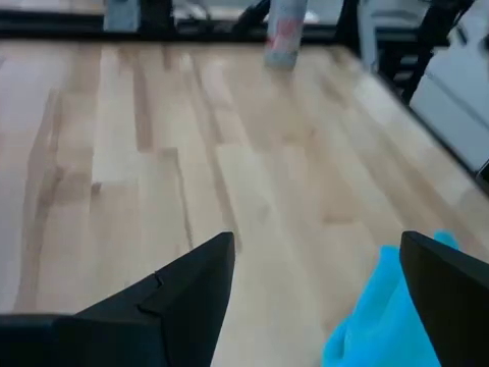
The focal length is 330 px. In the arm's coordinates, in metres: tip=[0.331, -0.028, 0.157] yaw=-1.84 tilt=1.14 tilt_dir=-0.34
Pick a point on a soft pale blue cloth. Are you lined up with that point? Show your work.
Soft pale blue cloth: at (379, 339)
Where the gripper would land, going straight down: below the image
Offset right in the image ≈ 0.070 m
Offset up in the image ≈ 0.019 m
Image right, in the arm's axes = (cos(yaw), sin(yaw)) = (cos(-1.84), sin(-1.84)) = (-0.266, -0.964)
Image up, in the arm's axes = (-sin(yaw), cos(yaw)) = (0.964, -0.266)
Move = offset right · image right + offset up · image up = 0.070 · (-0.266, -0.964) + 0.019 · (0.964, -0.266) = (0.000, -0.073) m
Goal = tip + move = (0.331, -0.028) + (0.000, -0.073) = (0.331, -0.101) m
Distance to move = √(0.000² + (-0.073)²) = 0.073 m
Lined up (within 0.02 m)? 0.073 ≥ 0.02, so no
